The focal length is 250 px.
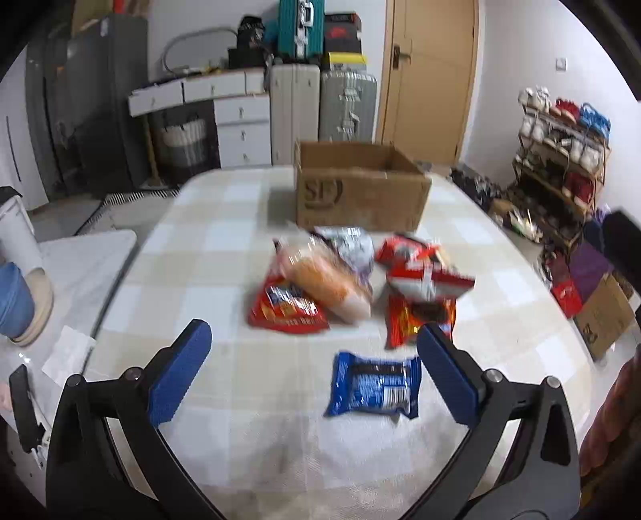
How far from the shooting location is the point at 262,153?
1.745 m

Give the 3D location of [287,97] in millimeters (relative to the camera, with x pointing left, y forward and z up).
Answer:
(195, 1486, 1109)

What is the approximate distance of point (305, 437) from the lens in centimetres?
19.8

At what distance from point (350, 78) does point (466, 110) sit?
1.809 metres

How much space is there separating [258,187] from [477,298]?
1.832ft

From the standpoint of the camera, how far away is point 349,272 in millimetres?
281

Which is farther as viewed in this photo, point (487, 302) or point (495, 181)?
point (495, 181)

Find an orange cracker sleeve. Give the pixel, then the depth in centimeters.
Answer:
[329, 284], 26.7 centimeters

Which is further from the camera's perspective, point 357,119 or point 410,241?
point 357,119

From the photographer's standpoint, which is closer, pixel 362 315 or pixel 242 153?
pixel 362 315

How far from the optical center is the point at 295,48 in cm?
128.4

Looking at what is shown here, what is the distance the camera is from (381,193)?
391 mm

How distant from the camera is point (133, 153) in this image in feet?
4.861

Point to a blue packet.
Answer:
(375,386)

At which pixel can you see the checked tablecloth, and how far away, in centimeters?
[224, 248], 42.4 centimeters

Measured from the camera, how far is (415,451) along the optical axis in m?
0.179

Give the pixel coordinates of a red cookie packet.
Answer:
(417, 320)

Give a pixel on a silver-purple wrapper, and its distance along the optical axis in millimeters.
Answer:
(353, 248), 298 millimeters

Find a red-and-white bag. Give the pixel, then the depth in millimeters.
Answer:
(425,272), 271 millimeters

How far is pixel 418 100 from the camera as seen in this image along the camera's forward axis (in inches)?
83.08

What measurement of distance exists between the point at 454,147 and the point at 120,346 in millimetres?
3353

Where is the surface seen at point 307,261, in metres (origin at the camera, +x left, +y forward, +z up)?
(0.008, 0.262, -0.009)

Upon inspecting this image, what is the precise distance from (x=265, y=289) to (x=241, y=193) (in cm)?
37.1
